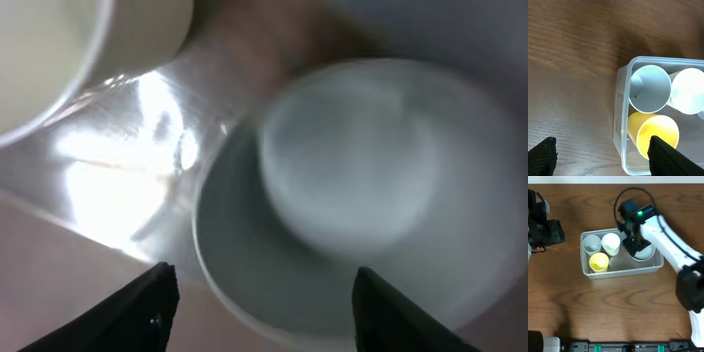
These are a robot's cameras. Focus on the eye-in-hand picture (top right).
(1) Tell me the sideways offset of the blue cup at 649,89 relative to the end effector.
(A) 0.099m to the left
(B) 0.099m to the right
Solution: (B) 0.099m to the right
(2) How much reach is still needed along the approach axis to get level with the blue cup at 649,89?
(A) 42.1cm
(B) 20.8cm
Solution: (B) 20.8cm
